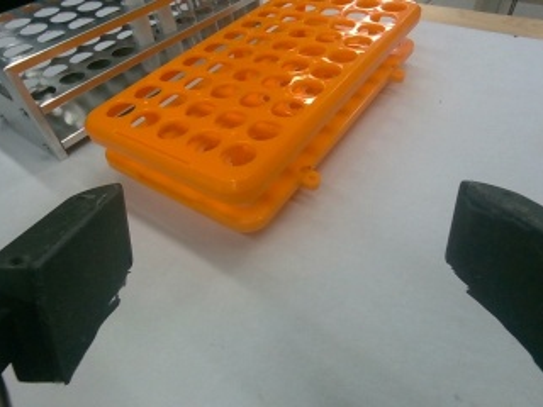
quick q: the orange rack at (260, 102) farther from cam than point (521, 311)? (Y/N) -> Y.
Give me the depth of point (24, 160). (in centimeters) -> It's roughly 27.2cm from the lens.
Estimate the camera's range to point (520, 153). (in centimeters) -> Roughly 23.7cm.
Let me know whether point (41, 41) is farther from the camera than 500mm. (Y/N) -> N.
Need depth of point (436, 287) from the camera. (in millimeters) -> 178mm.
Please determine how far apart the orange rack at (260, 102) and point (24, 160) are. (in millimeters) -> I'd say 189mm.
